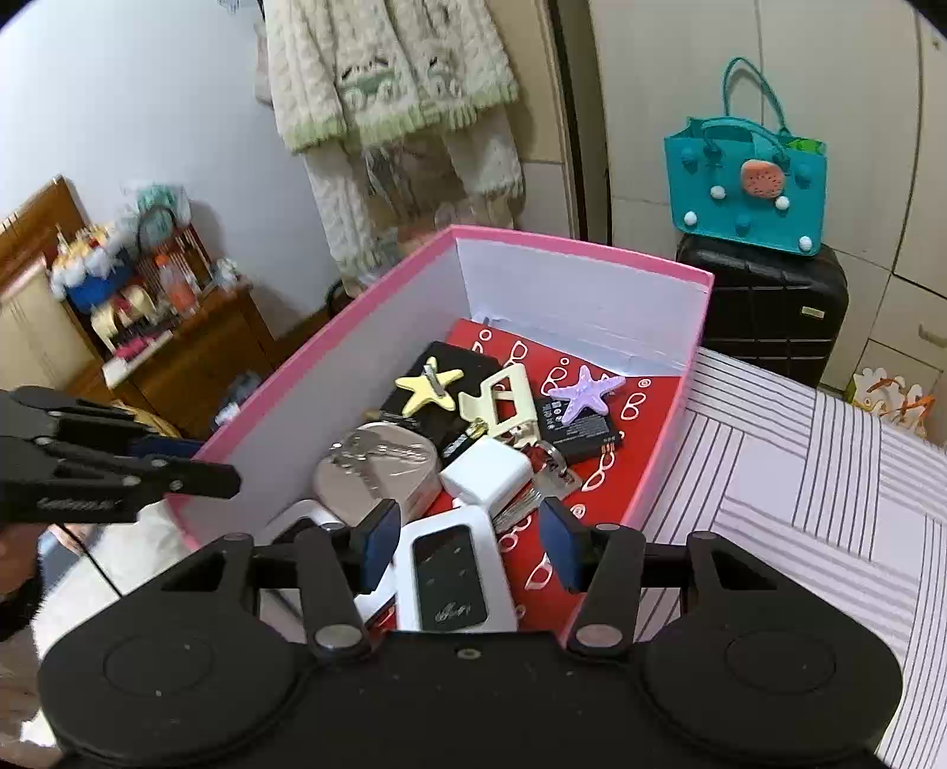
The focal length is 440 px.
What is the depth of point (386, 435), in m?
0.30
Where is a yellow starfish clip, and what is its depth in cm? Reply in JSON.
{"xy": [428, 385], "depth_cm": 31.5}
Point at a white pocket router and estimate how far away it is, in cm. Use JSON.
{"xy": [450, 568], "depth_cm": 22.9}
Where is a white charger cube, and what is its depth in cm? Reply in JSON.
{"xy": [486, 477], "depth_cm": 26.8}
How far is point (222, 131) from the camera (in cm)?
103.7
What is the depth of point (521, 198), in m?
1.22
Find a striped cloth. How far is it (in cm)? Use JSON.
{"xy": [799, 474], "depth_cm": 25.2}
